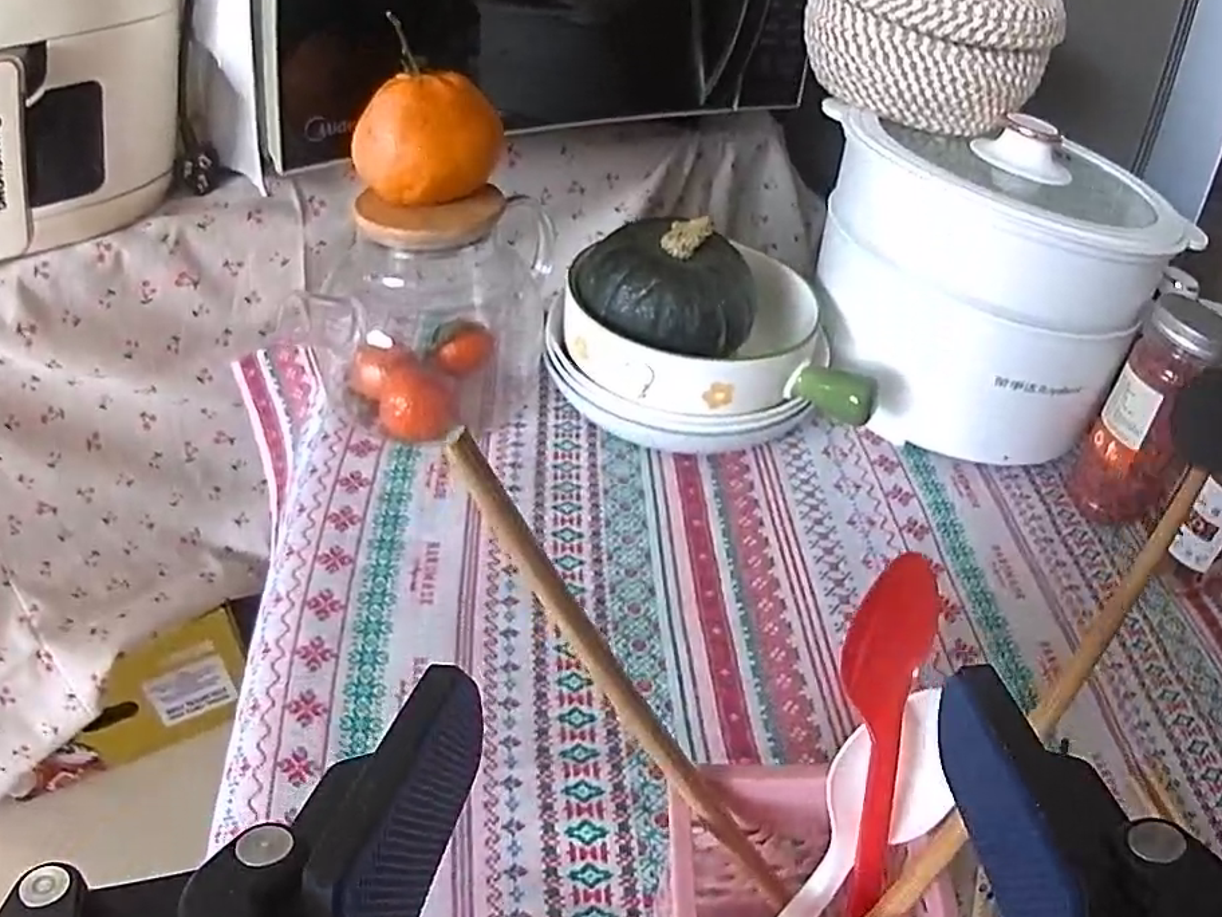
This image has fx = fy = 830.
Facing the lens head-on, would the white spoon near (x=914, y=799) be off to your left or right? Left
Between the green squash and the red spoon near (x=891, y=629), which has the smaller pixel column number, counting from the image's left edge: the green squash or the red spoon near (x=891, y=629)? The green squash
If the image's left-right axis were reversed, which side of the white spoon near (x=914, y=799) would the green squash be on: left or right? Right
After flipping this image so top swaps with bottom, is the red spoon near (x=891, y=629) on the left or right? Right
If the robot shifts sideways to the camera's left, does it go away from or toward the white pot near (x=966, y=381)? Away from
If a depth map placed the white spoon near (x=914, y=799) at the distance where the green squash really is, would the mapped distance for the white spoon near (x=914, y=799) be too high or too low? Too high
